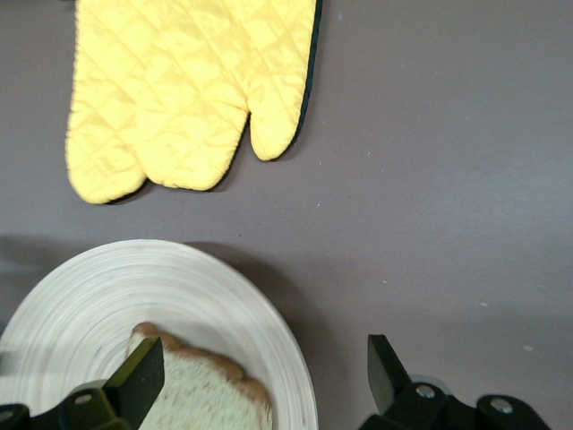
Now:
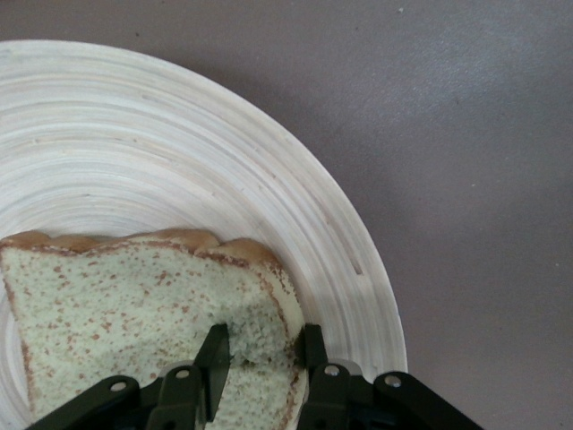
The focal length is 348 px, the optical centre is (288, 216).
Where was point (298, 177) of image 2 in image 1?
[296, 367]
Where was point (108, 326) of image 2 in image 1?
[167, 397]
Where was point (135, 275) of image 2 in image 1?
[193, 377]
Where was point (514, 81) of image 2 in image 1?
[447, 350]
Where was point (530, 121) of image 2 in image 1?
[450, 377]
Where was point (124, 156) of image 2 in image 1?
[213, 308]
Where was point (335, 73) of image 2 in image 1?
[344, 301]
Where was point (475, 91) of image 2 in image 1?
[422, 346]
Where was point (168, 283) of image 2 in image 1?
[209, 390]
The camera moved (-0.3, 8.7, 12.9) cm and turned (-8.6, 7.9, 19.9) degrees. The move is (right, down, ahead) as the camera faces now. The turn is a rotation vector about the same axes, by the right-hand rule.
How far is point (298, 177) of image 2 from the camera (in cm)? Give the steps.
Same point in image 1: (296, 367)
Lens distortion: small
With the camera's turn undone = (296, 367) rotated by (8.6, -7.9, -19.9) degrees = (289, 306)
Shift in y = 306 - 177 = 129 px
Pixels from centre = 306 - 216 = 90 px
Depth = (focal length × move down - pixels from centre × move ahead) / shift = (348 × 8.7 - 90 × 12.9) / 129 = (3027.6 - 1161) / 129 = 1866.6 / 129 = 14.5 cm
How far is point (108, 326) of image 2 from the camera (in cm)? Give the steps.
Same point in image 1: (167, 397)
Lens distortion: small
With the camera's turn undone = (167, 397) rotated by (8.6, -7.9, -19.9) degrees = (182, 379)
Shift in x = 182 - 108 = 74 px
Pixels from centre = 182 - 288 = -106 px
Depth = (focal length × move right - pixels from centre × move ahead) / shift = (348 × (-0.3) - (-106) × 12.9) / 74 = (-104.4 - (-1367.4)) / 74 = 1263 / 74 = 17.1 cm
